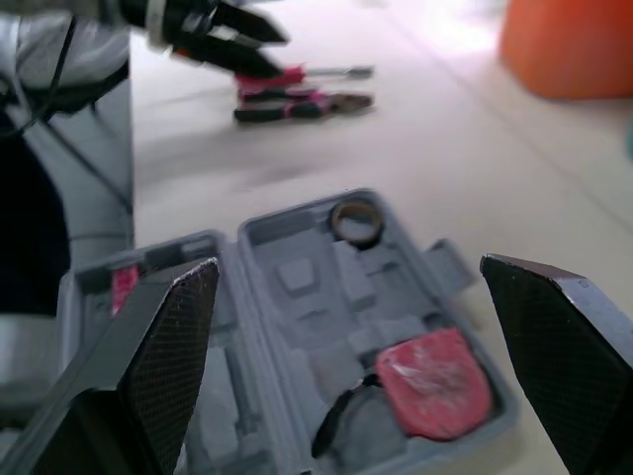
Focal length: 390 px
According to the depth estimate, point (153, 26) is 31.9 centimetres from the camera.
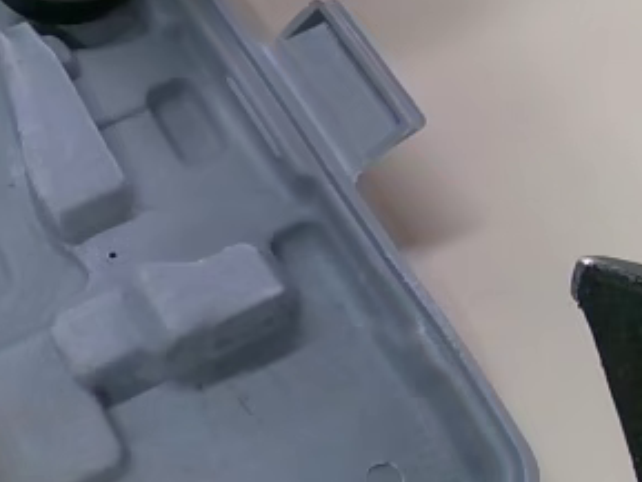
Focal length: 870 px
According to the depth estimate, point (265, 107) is 20.8 centimetres from the camera.
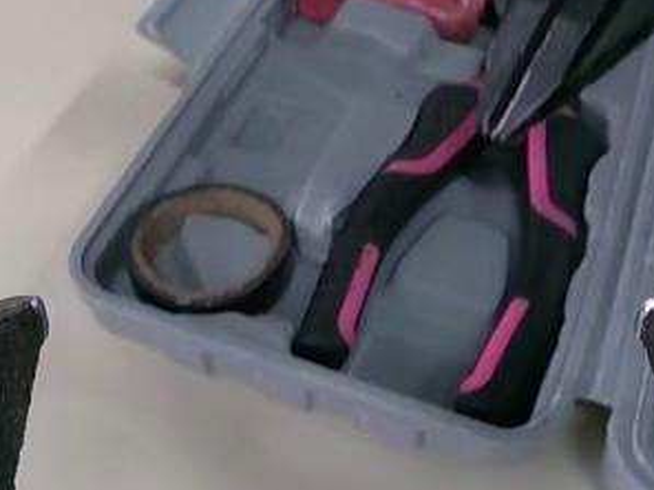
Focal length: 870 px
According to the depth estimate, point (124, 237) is 21.7 centimetres from the camera.
